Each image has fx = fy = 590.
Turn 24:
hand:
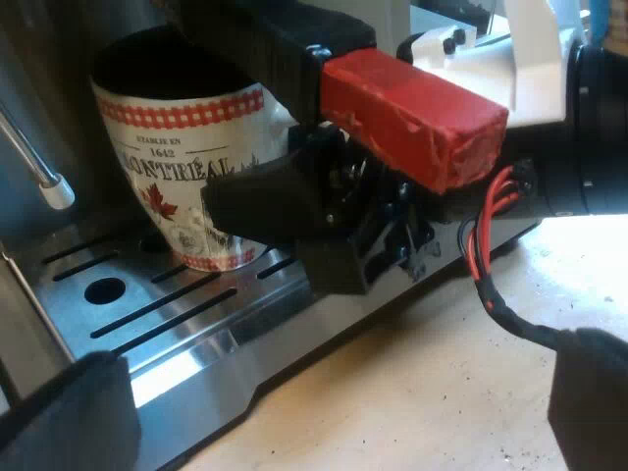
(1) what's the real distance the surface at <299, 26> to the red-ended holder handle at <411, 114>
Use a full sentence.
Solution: As the crow flies, the surface at <299, 26> to the red-ended holder handle at <411, 114> is 1.9 inches.
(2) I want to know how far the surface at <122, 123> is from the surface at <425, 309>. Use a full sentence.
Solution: The surface at <425, 309> lies at a distance from the surface at <122, 123> of about 7.9 inches.
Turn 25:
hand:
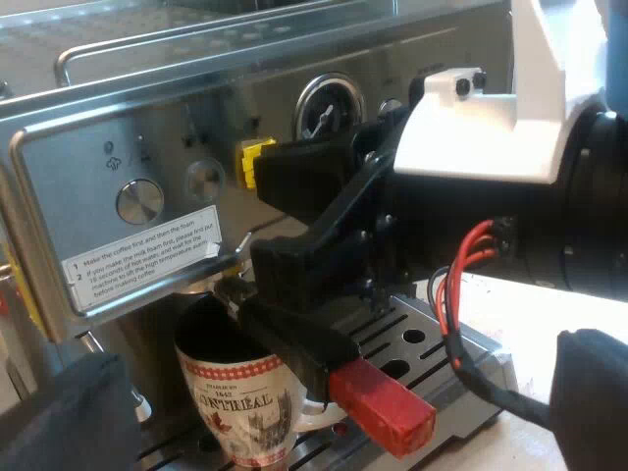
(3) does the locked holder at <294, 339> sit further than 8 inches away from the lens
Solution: yes
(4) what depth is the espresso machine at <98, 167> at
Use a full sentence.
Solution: The camera sees the espresso machine at <98, 167> at a depth of 9.0 inches.
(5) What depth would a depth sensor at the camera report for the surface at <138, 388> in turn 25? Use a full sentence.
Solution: The camera's distance to the surface at <138, 388> in turn 25 comes out to 16.2 inches.
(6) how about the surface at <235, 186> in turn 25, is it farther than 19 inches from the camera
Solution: no
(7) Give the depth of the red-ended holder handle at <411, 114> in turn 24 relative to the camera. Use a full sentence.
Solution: Looking through the camera, the red-ended holder handle at <411, 114> in turn 24 is about 5.4 inches away.
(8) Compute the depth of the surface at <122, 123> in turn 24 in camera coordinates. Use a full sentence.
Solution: The surface at <122, 123> in turn 24 appears at a camera distance of 9.1 inches.
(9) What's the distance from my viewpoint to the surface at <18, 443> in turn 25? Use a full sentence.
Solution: The z-distance from the camera to the surface at <18, 443> in turn 25 is 3.3 inches.
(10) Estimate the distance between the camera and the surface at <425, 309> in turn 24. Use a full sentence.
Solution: The range from the camera to the surface at <425, 309> in turn 24 is 13.7 inches.
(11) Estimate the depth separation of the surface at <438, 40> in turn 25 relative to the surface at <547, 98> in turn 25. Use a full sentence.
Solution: The distance from the camera to the surface at <438, 40> in turn 25 exceeds that to the surface at <547, 98> in turn 25 by 5.9 inches.
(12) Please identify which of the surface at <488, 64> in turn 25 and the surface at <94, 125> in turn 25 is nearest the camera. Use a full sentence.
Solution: From the camera's viewpoint, the closer of the surface at <488, 64> in turn 25 and the surface at <94, 125> in turn 25 is the surface at <94, 125> in turn 25.
